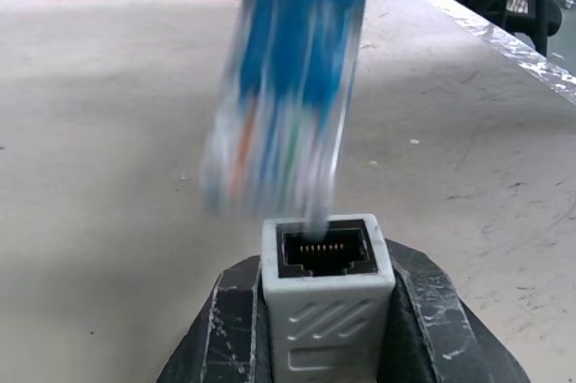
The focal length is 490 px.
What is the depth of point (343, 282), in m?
0.075
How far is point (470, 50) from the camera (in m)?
0.251
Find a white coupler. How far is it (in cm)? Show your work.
Pixel: (325, 324)
Endpoints: (270, 318), (387, 309)
Size in pixels = sqrt((387 - 270)^2 + (318 - 309)^2) = 117 px
True size: about 1.9 cm
Depth = focal length * true size / size in pixels = 490 * 1.9 / 117 = 8.0 cm
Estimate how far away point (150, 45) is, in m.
0.230
